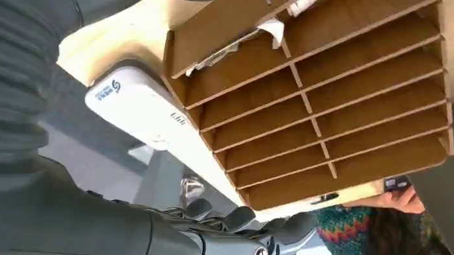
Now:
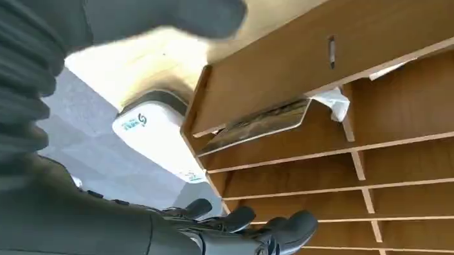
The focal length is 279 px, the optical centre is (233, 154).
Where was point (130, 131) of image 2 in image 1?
[105, 101]
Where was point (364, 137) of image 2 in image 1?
[295, 52]
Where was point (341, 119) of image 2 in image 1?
[279, 42]
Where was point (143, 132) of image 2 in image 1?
[117, 98]
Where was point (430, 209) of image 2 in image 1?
[344, 98]
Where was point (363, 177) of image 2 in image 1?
[301, 84]
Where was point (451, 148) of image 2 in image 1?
[348, 54]
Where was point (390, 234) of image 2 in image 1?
[324, 127]
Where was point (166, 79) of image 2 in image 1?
[132, 49]
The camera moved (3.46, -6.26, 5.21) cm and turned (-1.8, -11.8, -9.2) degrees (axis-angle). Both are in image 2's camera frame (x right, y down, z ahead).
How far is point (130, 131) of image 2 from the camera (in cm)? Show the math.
Match in image 1: (105, 101)
Lens distortion: small
Corrected for the turn = (105, 101) rotated by (1.8, 11.8, 9.2) degrees = (178, 81)
Disparity in y = 81 − 131 = -50 px
Pixels from centre = 81 − 154 = -73 px
Depth = (focal length × move down − pixels from centre × move ahead) ÷ disparity = (279 × (-6.26) − (-73) × 5.21) ÷ (-50) = (-1746.54 − (-380.33)) ÷ (-50) = -1366.21 ÷ (-50) = 27.3 cm
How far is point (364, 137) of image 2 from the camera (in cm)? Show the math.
Match in image 1: (295, 52)
Lens distortion: small
Corrected for the turn = (295, 52) rotated by (1.8, 11.8, 9.2) degrees = (378, 51)
Disparity in y = 51 − 137 = -86 px
Pixels from centre = 51 − 154 = -103 px
Depth = (focal length × move down − pixels from centre × move ahead) ÷ disparity = (279 × (-6.26) − (-103) × 5.21) ÷ (-86) = (-1746.54 − (-536.63)) ÷ (-86) = -1209.91 ÷ (-86) = 14.1 cm
